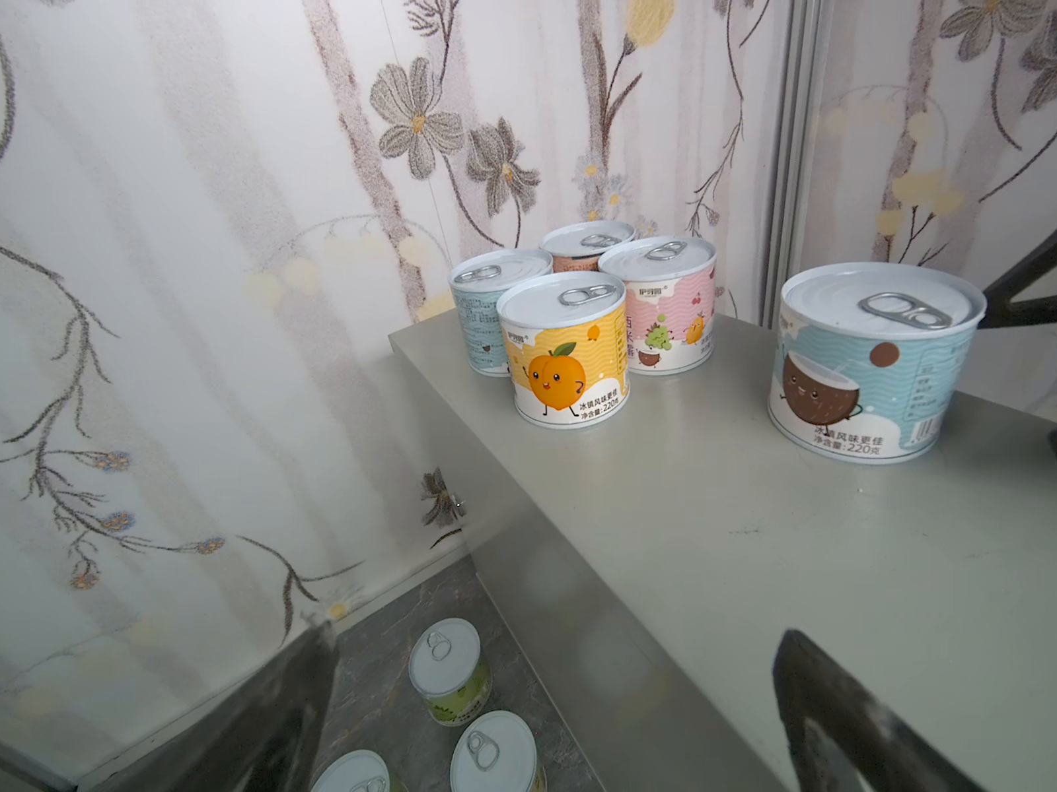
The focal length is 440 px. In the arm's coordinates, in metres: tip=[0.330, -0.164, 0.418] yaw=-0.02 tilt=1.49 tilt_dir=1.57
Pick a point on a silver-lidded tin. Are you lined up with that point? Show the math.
Silver-lidded tin: pixel (878, 323)
Spot straight below the gripper: (581, 776)
Error right in the picture ≈ 0.136 m
Error up in the picture ≈ 0.113 m
Picture right, in the arm's axes = (cos(yaw), sin(yaw)) = (cos(-0.02), sin(-0.02)) = (1.000, -0.020)
Picture up, in the arm's axes = (-sin(yaw), cos(yaw)) = (0.020, 1.000)
Move = error right × picture right + error up × picture up = 0.136 × (1.000, -0.020) + 0.113 × (0.020, 1.000) = (0.138, 0.110) m
Target = tip + move = (0.330, -0.164) + (0.138, 0.110) = (0.468, -0.054) m
Distance to move = √(0.138² + 0.110²) = 0.176 m
Lined up (within 0.02 m)? 0.176 ≥ 0.02, so no
